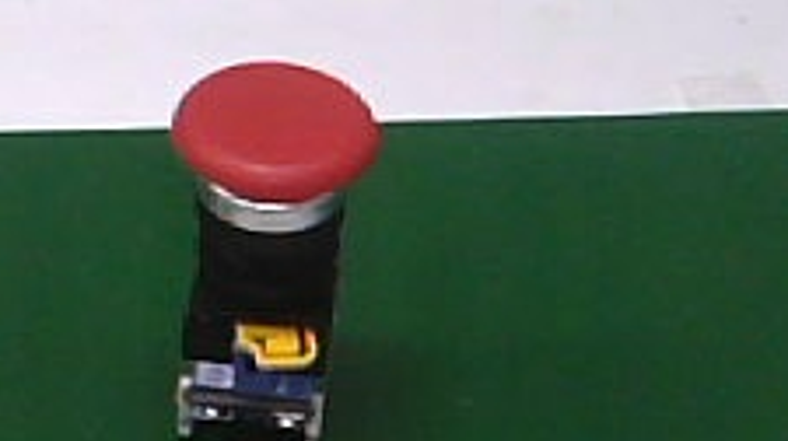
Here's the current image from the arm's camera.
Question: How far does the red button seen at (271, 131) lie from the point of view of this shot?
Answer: 12.4 in

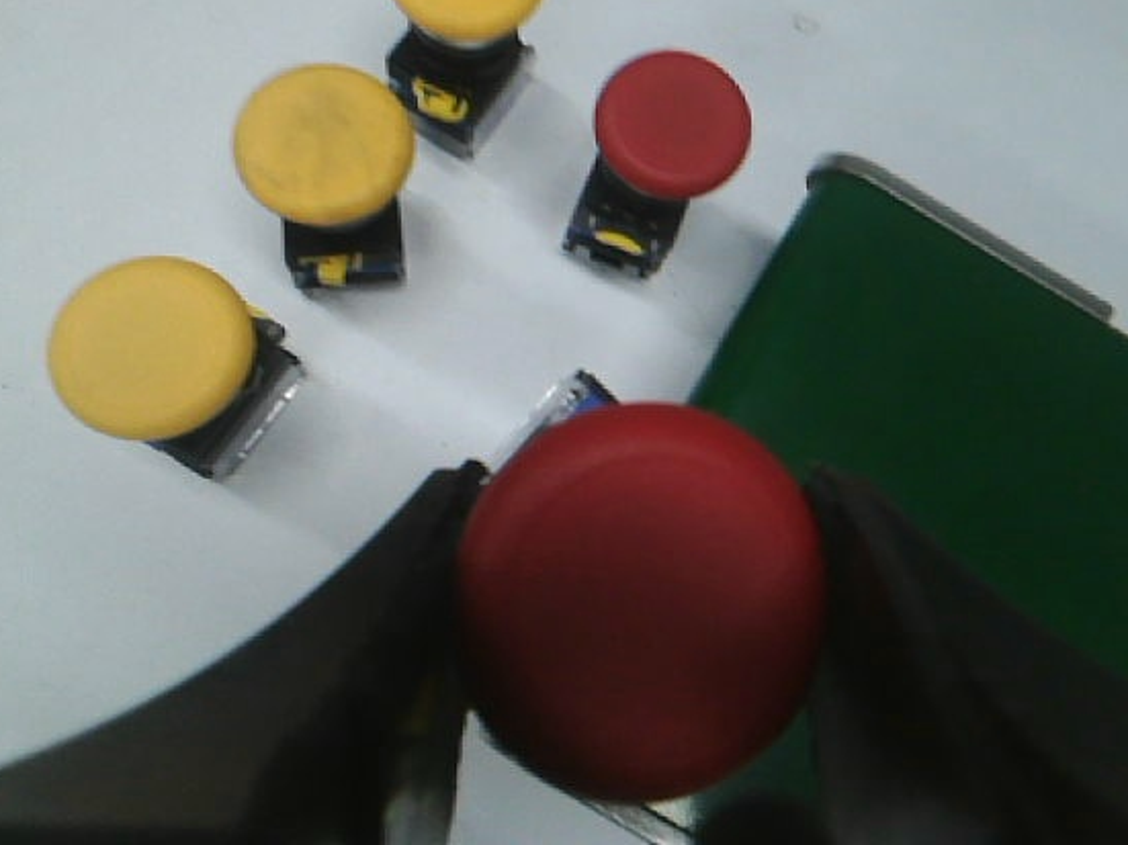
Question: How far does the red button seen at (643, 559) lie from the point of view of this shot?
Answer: 4.0 in

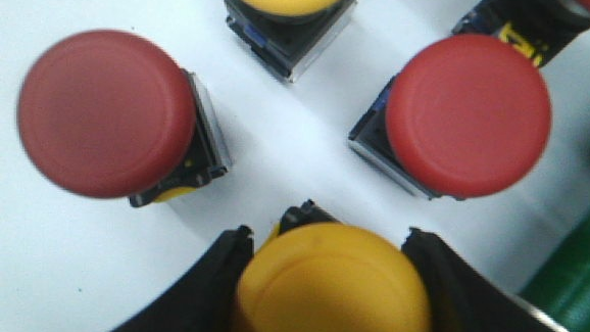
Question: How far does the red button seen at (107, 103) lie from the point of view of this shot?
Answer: 4.3 in

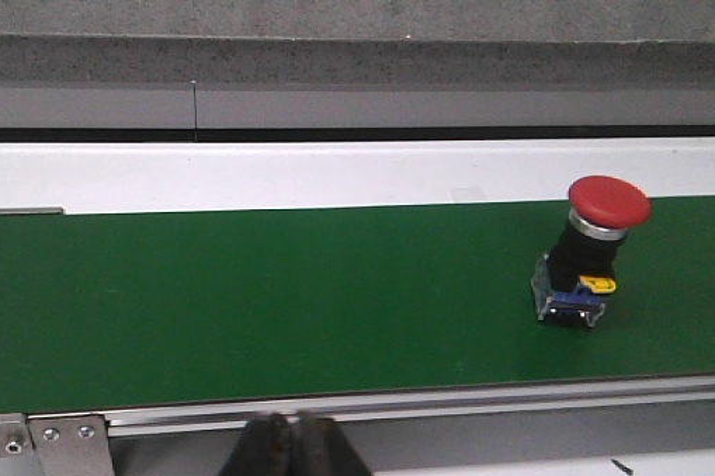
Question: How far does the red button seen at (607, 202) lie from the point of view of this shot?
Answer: 13.4 in

